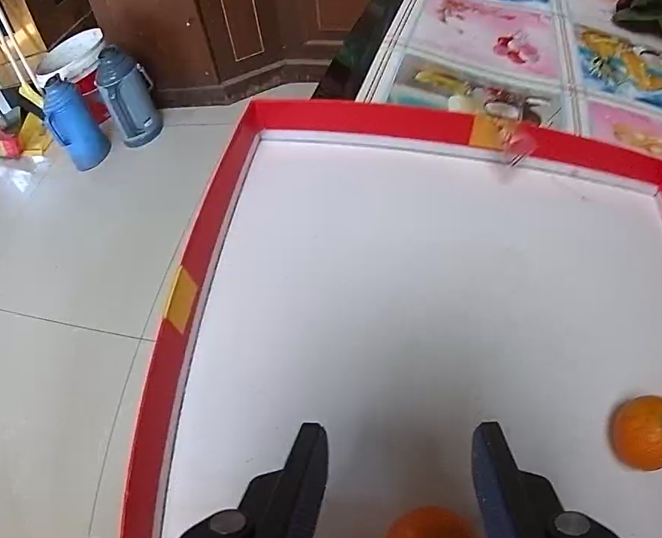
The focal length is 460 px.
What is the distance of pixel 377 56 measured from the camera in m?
0.321

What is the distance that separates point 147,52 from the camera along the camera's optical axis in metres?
1.388

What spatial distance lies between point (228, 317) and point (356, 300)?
6.0 centimetres

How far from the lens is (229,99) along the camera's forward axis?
1.533 meters

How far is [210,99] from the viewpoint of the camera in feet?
5.037

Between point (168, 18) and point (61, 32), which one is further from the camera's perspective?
point (61, 32)

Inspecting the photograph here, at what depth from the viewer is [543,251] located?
8.68 inches

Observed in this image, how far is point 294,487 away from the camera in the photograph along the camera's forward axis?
93 mm

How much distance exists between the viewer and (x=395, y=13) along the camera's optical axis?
36.1 cm

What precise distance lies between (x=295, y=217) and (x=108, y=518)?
0.968m

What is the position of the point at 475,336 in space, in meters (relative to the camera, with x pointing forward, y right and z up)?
(0.196, 0.063, -0.030)

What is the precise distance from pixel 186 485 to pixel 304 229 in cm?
13.3

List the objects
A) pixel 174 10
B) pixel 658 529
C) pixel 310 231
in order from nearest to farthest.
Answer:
1. pixel 658 529
2. pixel 310 231
3. pixel 174 10

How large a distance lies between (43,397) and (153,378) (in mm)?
1139

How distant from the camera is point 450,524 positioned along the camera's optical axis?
13.1 centimetres

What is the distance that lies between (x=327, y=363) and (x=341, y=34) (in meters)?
1.455

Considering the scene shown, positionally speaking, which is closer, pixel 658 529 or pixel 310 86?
pixel 658 529

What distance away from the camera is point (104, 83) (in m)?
1.293

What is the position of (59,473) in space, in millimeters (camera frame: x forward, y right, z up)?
(910, -687, -466)

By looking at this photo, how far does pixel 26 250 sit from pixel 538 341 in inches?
63.07

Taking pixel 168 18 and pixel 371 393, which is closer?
pixel 371 393

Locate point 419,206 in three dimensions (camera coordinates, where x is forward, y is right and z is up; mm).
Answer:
(238, 46, 33)

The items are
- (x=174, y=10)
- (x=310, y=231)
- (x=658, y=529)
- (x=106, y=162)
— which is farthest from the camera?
(x=106, y=162)
